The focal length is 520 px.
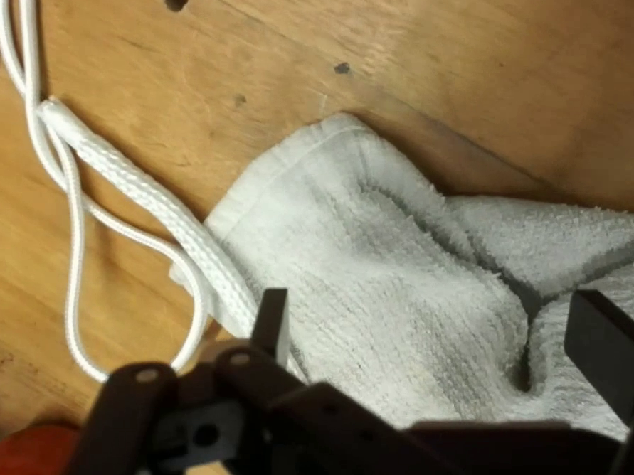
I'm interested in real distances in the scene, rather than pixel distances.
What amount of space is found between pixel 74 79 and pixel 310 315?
15.6 centimetres

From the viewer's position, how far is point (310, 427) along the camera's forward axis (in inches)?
3.40

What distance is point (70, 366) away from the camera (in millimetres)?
308

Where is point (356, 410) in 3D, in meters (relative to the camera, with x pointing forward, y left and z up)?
(0.091, -0.007, -0.030)

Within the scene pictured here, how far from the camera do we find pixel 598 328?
0.458 feet

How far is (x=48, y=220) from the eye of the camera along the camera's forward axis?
27.8 centimetres

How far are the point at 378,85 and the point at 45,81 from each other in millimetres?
160

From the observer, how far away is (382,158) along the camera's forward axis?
0.202 metres

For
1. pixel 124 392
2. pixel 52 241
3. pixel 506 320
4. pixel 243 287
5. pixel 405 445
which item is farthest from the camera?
pixel 52 241

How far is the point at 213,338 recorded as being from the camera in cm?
27.3

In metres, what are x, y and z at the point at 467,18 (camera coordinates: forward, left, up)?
(0.195, -0.057, 0.083)

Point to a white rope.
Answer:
(151, 195)

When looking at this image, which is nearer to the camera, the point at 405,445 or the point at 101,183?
the point at 405,445

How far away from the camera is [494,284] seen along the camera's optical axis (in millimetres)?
204

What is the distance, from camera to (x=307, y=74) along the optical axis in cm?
21.8

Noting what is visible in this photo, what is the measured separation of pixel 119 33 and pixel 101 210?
8.5cm

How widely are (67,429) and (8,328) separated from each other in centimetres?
6.8

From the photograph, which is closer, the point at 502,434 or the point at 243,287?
the point at 502,434
